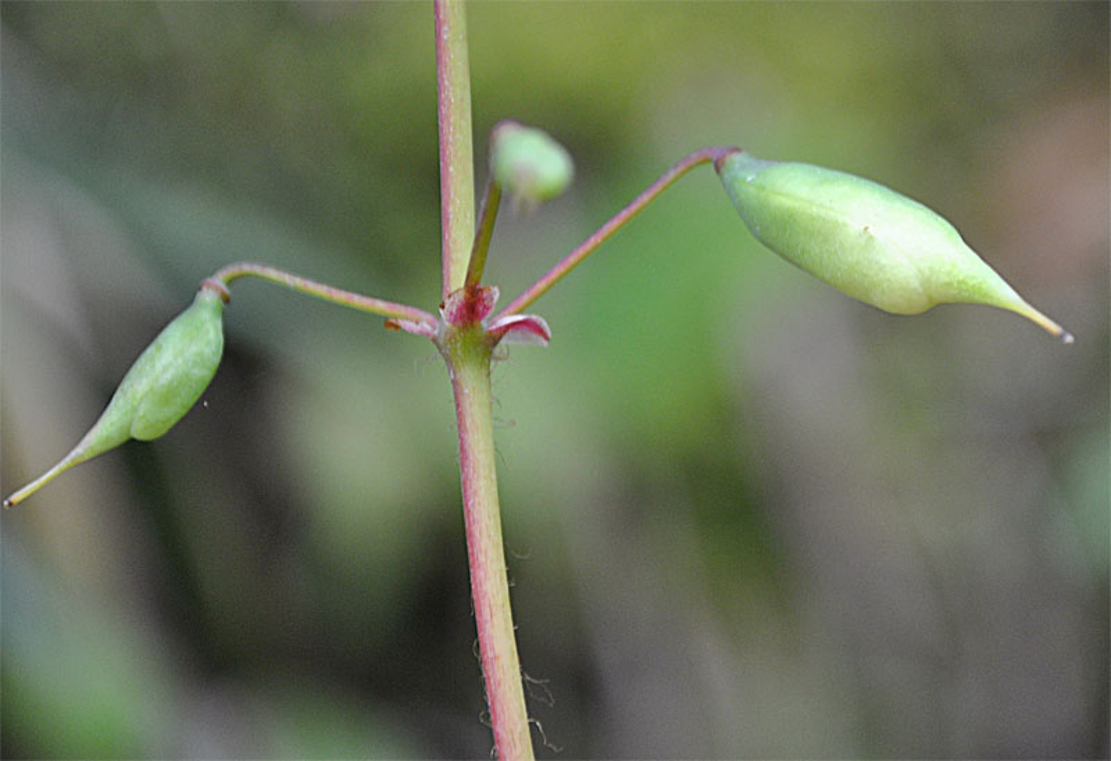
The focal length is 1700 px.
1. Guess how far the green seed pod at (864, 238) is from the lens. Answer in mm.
approx. 78mm
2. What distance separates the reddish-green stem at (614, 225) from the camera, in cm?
approx. 8.1cm
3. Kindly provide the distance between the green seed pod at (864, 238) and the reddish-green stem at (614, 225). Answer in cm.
approx. 1.2cm
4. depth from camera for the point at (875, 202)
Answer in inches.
approx. 3.1in
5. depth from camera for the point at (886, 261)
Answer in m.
approx. 0.077m
